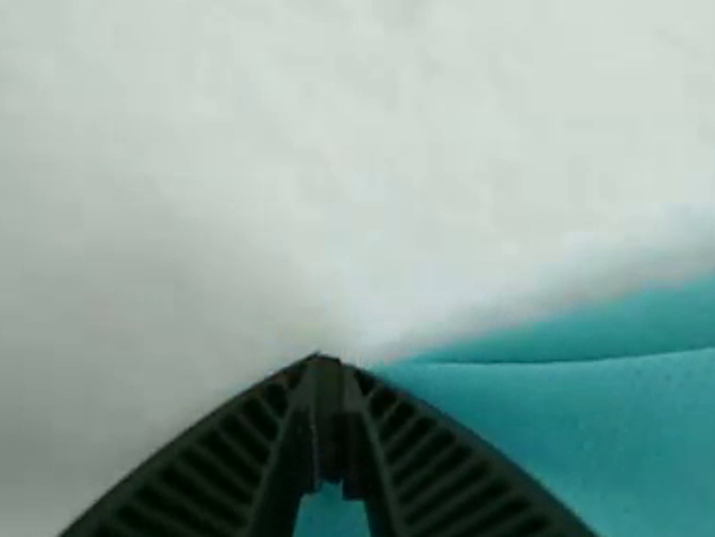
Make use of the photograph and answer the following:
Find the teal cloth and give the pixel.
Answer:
[685, 433]

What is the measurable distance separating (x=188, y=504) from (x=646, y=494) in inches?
3.28

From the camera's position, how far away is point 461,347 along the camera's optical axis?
0.137 metres

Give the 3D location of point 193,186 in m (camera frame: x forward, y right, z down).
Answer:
(0.126, -0.024, -0.012)

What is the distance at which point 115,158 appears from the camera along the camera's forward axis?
0.124 metres

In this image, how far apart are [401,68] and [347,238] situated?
0.027 metres

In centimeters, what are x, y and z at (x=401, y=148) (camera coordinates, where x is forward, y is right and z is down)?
(12.4, 0.6, -1.8)

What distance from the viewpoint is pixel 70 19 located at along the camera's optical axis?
11.7cm

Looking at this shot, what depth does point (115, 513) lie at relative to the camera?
0.315 ft

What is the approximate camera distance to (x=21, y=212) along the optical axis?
12.8 cm

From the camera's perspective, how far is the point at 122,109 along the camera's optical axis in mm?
121

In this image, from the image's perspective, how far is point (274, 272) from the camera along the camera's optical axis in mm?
131

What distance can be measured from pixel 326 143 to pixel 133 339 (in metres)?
0.045

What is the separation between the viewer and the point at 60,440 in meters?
0.143

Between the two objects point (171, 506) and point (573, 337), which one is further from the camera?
point (573, 337)

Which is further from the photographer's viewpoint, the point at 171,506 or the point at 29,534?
the point at 29,534

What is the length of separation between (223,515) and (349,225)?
4.9cm
